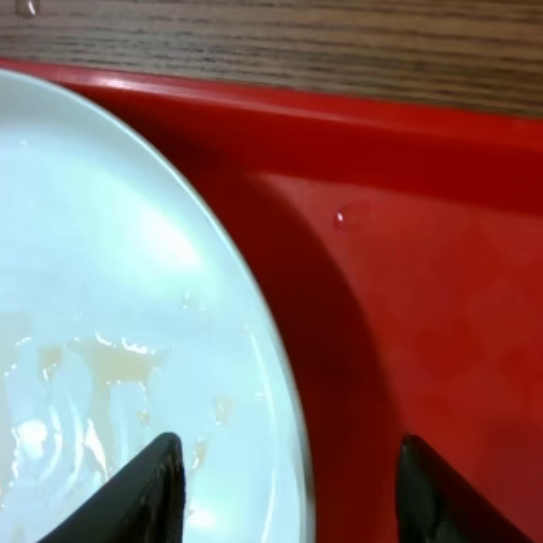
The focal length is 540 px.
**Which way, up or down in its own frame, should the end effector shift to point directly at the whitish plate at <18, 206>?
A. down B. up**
B

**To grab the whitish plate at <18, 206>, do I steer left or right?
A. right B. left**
B

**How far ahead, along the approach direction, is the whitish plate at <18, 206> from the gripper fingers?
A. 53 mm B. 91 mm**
A

